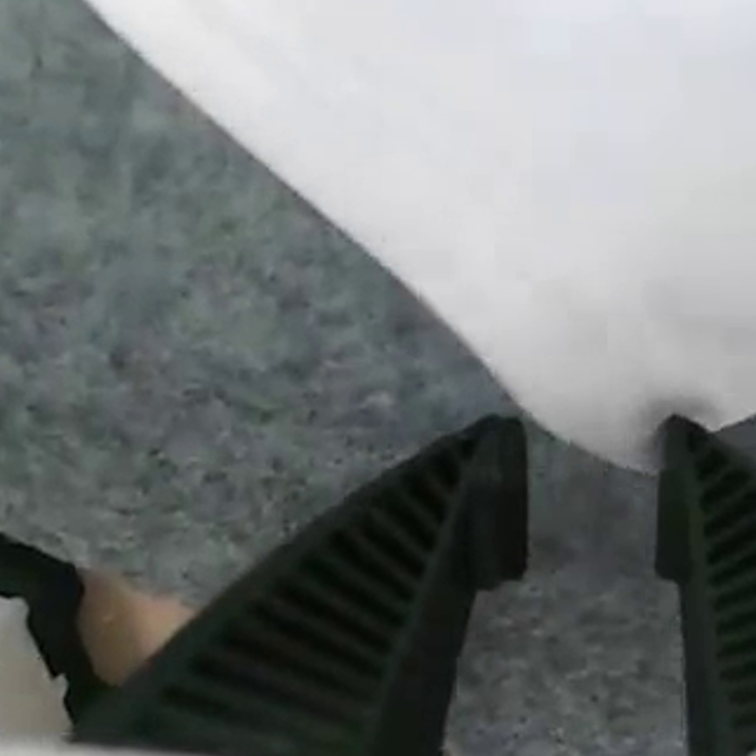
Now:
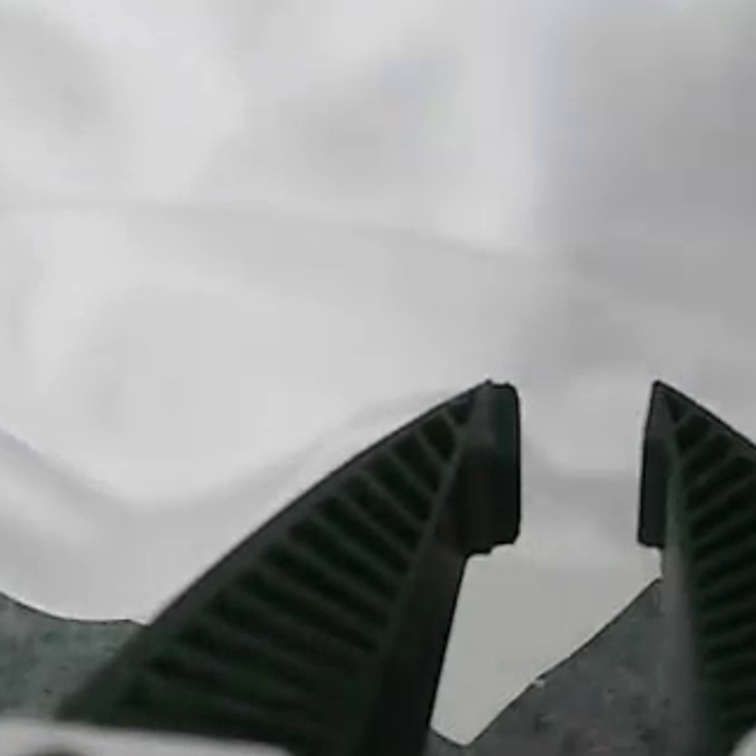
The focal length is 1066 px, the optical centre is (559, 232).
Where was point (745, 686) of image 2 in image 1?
on the gripper
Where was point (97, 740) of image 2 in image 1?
on the gripper
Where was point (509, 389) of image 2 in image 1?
on the gripper
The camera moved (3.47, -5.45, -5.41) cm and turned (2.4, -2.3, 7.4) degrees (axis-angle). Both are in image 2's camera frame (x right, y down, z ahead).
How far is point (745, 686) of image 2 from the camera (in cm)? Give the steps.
In image 1: it moves with the camera, so can't triangulate
Depth ≈ 8.3 cm
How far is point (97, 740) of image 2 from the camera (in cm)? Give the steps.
In image 1: it moves with the camera, so can't triangulate
Depth ≈ 7.4 cm
